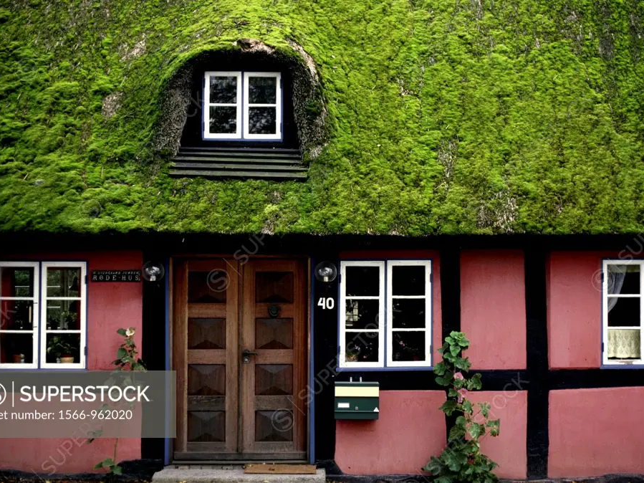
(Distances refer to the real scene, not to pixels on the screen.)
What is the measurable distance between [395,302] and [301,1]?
13.8ft

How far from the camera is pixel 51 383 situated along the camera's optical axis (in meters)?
7.37

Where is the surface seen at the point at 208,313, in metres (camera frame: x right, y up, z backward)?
(-1.44, -0.91, -7.61)

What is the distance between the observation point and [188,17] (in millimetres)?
8021

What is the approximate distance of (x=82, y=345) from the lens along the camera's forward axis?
7415 mm

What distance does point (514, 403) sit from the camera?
24.3 feet

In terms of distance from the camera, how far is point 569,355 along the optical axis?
7.45 metres

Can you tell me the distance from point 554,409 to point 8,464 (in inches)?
265

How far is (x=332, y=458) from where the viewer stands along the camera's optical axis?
24.2ft

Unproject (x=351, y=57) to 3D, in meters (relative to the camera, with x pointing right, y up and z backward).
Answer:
(0.39, 2.41, -7.84)

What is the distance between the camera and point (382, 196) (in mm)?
7024

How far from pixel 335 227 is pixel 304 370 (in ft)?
6.46

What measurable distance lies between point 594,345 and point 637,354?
637mm

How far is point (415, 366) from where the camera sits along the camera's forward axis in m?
7.44

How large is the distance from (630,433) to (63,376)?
7.07 meters

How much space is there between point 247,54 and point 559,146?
4.01 metres

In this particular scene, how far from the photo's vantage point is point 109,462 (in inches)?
275

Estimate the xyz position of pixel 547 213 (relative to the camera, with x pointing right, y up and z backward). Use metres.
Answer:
(2.67, 0.33, -7.00)
